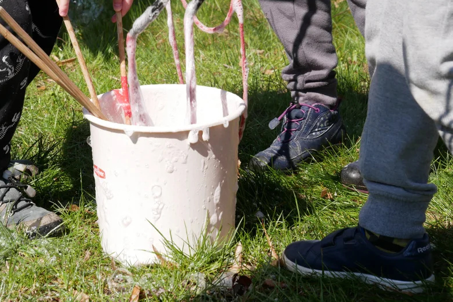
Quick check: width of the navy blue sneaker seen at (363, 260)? 0.07 meters
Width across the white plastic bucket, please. 0.28 meters
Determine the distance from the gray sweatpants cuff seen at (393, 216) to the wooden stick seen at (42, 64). 0.57 meters
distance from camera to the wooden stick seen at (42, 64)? 1.45 meters
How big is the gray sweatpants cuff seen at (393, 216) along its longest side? 0.10 meters
